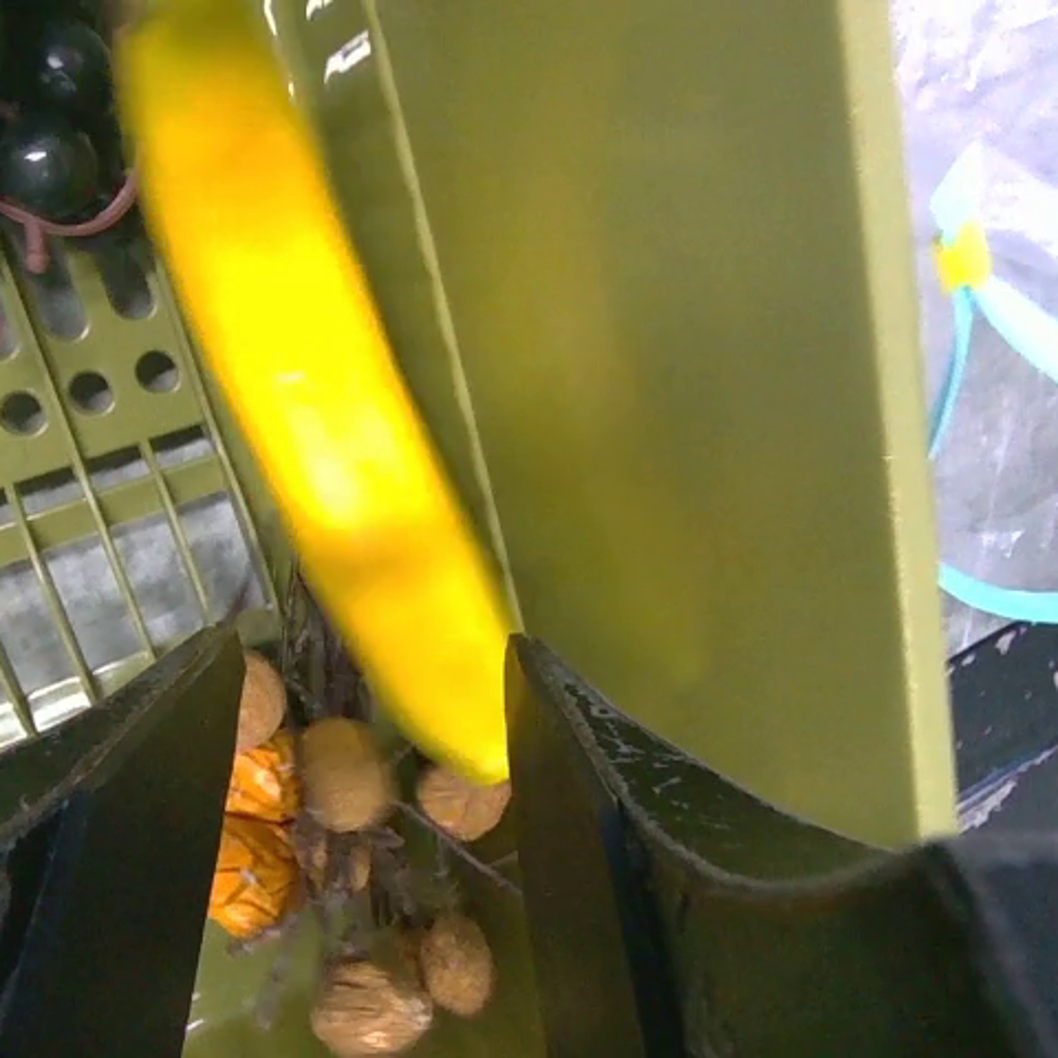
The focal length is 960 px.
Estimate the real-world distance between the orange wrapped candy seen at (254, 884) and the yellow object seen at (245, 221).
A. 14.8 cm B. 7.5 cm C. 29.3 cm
A
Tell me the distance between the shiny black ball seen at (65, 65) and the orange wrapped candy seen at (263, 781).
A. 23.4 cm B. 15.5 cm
B
